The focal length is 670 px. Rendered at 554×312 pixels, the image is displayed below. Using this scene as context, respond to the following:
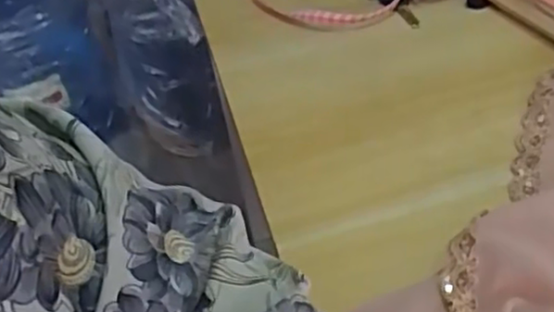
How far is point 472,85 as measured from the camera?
532mm

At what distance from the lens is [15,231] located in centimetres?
22.9

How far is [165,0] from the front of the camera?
4.429 feet

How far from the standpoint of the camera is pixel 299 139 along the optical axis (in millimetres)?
528

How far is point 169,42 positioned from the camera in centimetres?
137.7

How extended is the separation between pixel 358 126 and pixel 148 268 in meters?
0.276

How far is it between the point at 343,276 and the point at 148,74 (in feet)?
3.572

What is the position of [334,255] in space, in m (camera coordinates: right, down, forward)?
(0.039, 0.065, 0.437)

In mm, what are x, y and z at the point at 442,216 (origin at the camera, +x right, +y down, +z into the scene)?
(113, 41, 446)

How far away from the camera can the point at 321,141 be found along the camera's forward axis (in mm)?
524

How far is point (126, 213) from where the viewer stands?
0.288 metres

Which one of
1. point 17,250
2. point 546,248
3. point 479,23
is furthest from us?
point 479,23

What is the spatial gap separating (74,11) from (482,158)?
1.293 m

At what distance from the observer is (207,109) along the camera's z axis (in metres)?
1.483

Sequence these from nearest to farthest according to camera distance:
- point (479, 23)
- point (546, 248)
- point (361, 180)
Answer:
point (546, 248), point (361, 180), point (479, 23)

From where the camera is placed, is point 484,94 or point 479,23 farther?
point 479,23

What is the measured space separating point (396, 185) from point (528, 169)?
9.3 centimetres

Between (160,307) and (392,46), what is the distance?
38.6 cm

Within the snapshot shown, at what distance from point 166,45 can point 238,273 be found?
111.0 centimetres

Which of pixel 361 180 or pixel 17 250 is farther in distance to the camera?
pixel 361 180

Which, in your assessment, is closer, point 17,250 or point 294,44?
point 17,250

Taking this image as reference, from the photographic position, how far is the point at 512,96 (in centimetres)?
51.3

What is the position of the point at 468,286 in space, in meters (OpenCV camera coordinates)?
(0.109, 0.074, 0.372)
